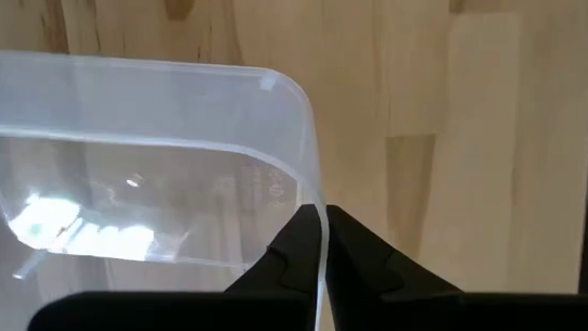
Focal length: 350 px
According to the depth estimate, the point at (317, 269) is 7 cm from the camera.
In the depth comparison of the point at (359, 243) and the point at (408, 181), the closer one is the point at (359, 243).
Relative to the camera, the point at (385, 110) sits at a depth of 22 cm.
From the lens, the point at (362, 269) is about 7 cm away.
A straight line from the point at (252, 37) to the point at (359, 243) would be 16 cm long.
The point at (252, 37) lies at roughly 20 cm from the camera.
